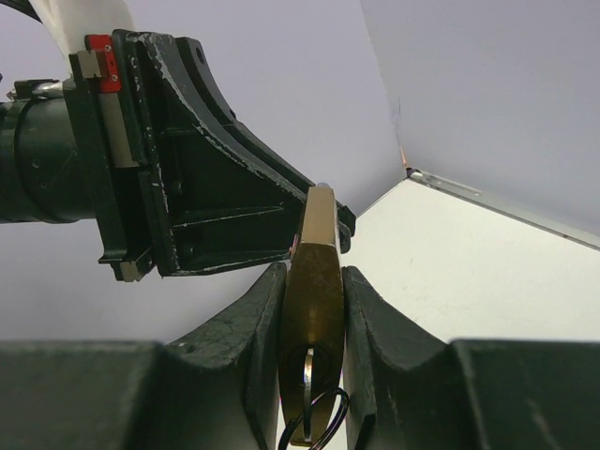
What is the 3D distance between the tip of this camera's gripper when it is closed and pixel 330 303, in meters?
0.04

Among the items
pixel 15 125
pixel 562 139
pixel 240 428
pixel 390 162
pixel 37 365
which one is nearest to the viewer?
pixel 37 365

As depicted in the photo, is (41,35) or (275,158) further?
(41,35)

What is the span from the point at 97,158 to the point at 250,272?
72.5 cm

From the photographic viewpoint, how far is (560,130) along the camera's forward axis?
0.60 meters

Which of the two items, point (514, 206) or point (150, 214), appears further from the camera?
point (514, 206)

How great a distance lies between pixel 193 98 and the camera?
0.533 feet

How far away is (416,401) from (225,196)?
0.462 ft

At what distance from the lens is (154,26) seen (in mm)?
608

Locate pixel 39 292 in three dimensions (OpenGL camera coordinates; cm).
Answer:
(-41.1, -10.8, -66.0)

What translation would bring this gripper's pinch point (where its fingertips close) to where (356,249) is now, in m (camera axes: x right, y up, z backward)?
(0.114, -0.033, -0.690)

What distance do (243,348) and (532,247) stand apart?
28.83 inches

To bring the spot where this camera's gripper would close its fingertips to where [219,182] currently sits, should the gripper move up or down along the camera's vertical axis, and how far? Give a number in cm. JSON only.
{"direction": "up", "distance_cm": 3.6}

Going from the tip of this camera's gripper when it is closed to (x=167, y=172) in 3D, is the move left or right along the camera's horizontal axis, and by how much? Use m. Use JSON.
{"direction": "left", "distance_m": 0.057}

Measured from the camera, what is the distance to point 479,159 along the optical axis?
785mm

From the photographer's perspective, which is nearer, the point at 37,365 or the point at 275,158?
the point at 37,365

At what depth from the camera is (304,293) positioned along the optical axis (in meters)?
0.11

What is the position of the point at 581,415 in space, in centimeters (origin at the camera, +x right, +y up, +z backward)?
(2.1, -1.4, -2.9)

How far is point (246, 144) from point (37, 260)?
597mm

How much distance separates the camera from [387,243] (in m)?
0.82

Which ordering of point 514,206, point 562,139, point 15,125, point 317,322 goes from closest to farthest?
point 317,322 < point 15,125 < point 562,139 < point 514,206

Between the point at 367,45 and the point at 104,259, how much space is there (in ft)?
2.60

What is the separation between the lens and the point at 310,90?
790 mm

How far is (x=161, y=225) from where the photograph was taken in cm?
16.8

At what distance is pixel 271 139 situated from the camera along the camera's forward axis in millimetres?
783

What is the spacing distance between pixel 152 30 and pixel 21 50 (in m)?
0.17

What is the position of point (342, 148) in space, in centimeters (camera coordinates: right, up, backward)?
(9.4, 16.6, -88.4)
